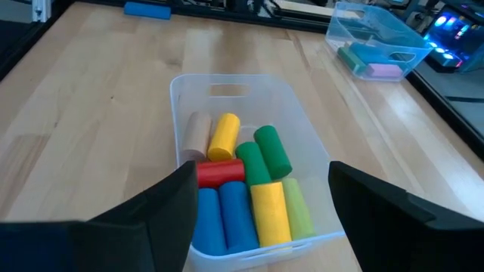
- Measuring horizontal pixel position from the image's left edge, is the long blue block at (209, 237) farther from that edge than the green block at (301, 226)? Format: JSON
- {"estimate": "no"}
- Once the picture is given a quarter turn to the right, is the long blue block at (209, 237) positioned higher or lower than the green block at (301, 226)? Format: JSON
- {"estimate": "higher"}
